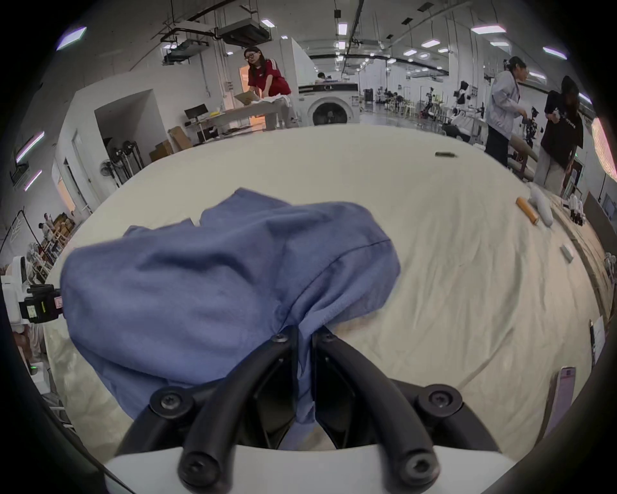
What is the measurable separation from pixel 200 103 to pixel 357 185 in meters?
7.24

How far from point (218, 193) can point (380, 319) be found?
320 millimetres

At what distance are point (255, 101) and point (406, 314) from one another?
213.5 cm

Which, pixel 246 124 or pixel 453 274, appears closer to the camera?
pixel 453 274

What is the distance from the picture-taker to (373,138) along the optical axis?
1.523 feet

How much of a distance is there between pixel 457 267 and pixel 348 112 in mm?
1906

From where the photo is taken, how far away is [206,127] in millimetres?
4491

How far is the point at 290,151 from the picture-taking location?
0.41 metres

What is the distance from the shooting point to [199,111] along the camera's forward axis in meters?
3.96

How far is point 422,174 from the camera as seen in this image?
282mm

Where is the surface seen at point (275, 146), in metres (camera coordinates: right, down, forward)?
(-0.093, -0.286, 0.464)

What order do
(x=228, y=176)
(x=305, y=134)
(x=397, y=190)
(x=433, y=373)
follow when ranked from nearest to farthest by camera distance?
(x=433, y=373), (x=397, y=190), (x=228, y=176), (x=305, y=134)

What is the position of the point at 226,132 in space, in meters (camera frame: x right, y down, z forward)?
(-2.823, -3.919, 5.041)

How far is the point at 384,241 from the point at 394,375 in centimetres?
10.7

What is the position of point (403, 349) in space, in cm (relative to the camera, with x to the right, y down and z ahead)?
(7.0, 7.4, 10.9)

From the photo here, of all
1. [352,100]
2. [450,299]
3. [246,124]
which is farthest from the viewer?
[246,124]

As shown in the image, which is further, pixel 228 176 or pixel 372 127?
pixel 372 127

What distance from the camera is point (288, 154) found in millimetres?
395

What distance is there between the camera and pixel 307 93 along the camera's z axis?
136.0cm

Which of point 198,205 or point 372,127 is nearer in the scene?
point 198,205

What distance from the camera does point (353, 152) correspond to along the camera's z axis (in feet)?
1.21

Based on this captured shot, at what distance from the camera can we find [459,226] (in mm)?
183

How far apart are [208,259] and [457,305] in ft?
0.76
